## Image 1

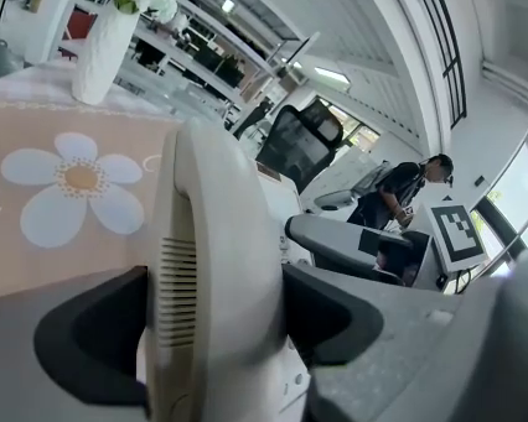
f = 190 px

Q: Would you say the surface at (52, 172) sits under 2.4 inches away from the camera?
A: no
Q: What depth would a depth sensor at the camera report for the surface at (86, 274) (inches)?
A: 5 inches
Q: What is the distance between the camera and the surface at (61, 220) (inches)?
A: 5 inches
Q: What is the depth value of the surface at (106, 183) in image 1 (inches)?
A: 7 inches
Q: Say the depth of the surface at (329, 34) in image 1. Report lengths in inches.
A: 92 inches
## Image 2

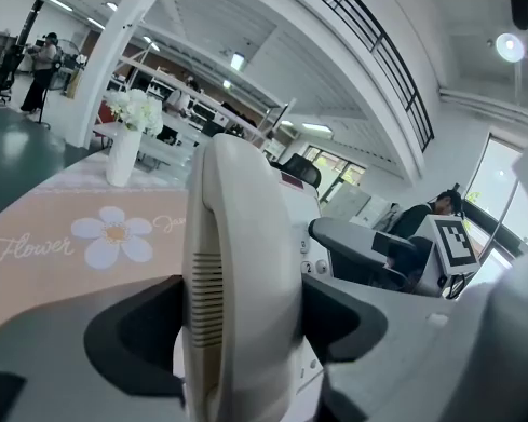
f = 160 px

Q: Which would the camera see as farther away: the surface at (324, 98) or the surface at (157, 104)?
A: the surface at (324, 98)
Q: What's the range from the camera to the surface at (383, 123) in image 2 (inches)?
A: 75 inches
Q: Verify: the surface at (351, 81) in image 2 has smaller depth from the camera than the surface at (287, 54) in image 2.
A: yes
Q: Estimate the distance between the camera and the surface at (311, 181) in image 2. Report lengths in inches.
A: 49 inches
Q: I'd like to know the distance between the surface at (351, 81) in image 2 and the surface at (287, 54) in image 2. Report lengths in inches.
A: 49 inches
